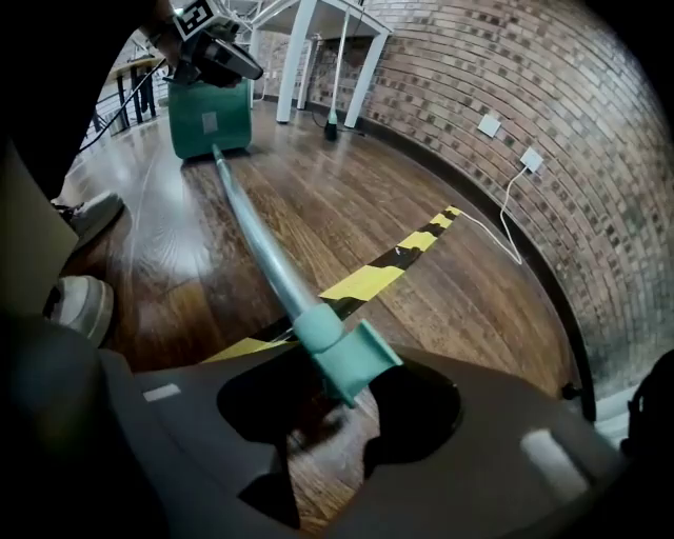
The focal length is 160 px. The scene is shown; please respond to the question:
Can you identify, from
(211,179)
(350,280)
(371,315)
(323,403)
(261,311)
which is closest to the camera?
(323,403)

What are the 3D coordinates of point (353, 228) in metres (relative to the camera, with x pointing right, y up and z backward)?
(0.025, 0.063, -0.269)

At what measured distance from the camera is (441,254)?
0.302 meters

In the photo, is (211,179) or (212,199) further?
(211,179)

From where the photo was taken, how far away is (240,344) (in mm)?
130

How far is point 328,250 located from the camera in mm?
228

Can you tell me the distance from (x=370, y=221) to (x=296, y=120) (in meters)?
0.982

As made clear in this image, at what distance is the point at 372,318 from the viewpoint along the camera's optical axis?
184mm

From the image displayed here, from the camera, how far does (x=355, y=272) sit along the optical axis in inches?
8.55

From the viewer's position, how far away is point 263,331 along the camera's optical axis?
144 mm

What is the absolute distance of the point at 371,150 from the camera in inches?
25.48

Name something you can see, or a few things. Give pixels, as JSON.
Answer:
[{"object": "teal end grip", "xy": [348, 359]}]

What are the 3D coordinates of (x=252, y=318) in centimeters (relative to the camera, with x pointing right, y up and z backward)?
(-9.0, -5.5, -14.8)

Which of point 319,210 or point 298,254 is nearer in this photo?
point 298,254

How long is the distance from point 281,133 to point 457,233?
2.486 feet

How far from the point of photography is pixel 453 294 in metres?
0.244

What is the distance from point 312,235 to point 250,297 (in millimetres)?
125

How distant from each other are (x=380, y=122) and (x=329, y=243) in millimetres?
1104
